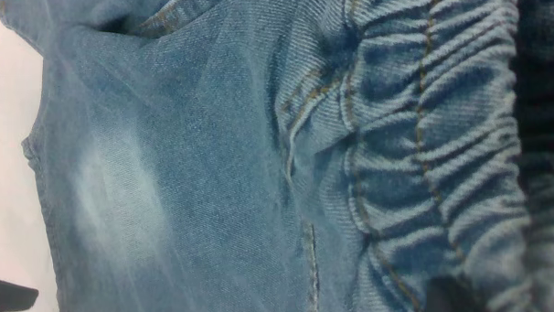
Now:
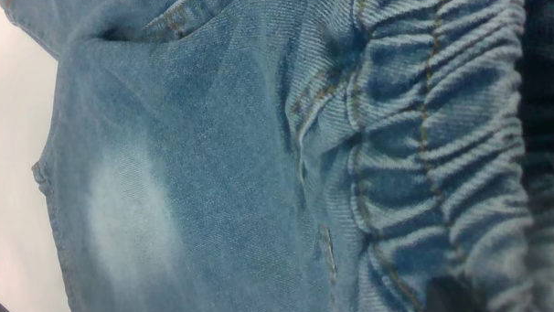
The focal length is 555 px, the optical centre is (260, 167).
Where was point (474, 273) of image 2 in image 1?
moved
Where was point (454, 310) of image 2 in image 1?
on the gripper
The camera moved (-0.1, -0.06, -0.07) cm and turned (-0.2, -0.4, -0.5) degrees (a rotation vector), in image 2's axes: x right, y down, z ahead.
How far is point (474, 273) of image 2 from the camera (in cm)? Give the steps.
Same point in image 1: it moved, so can't triangulate
Estimated depth ≈ 11.2 cm
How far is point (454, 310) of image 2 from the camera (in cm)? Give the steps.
Same point in image 1: it moves with the camera, so can't triangulate
Estimated depth ≈ 10.6 cm
